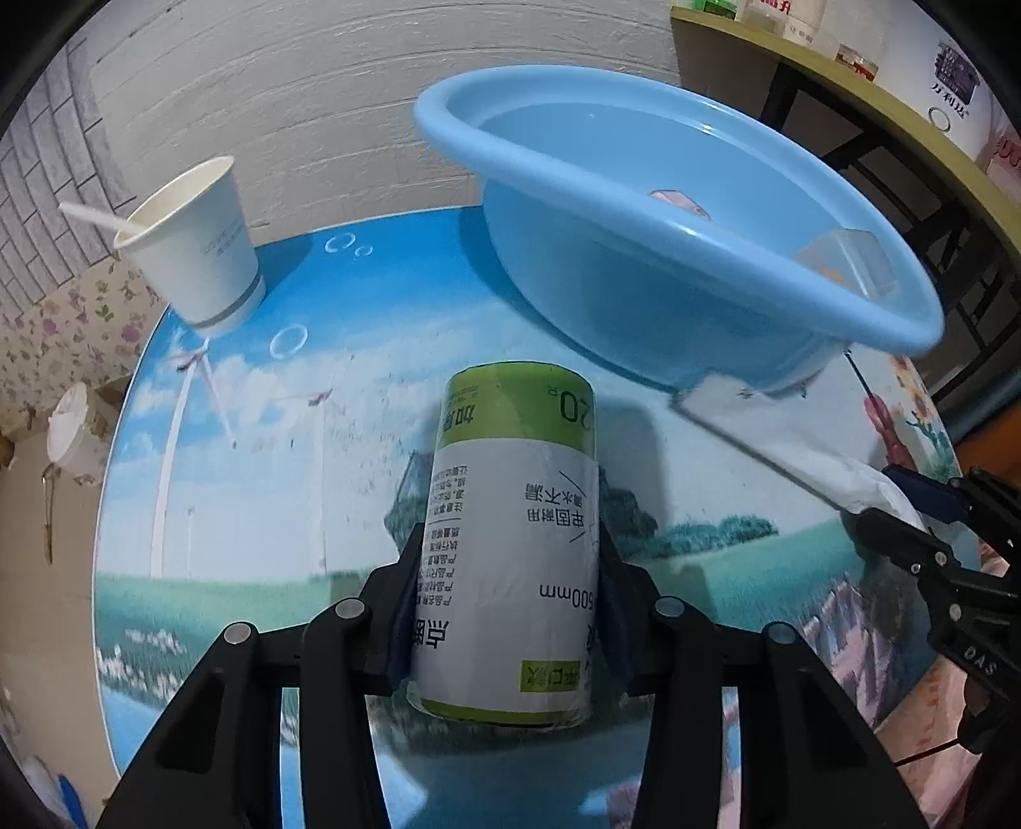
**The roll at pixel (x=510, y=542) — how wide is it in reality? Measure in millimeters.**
approximately 42mm

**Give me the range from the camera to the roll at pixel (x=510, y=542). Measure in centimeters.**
approximately 8.1cm

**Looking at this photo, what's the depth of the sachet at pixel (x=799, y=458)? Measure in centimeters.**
approximately 13.7cm

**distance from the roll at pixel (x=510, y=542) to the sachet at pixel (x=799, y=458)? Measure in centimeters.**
approximately 13.8cm

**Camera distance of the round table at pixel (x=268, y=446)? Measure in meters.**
approximately 0.141m

